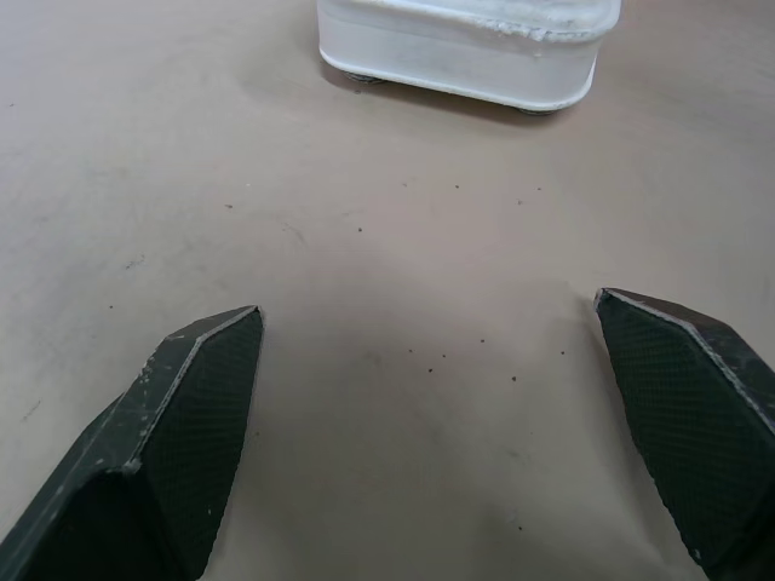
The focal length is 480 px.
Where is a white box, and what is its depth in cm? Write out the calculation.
Position in the image: (466, 42)
Endpoints: (321, 56), (596, 56)
Size in the image = 596 − 321 = 275 px
Real size ≈ 7.8 cm
Distance = focal length × real size ÷ size in the image = 480 × 7.8 ÷ 275 = 13.6 cm
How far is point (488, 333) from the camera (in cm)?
10.6
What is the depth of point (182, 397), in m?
0.066
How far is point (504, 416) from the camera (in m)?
0.095
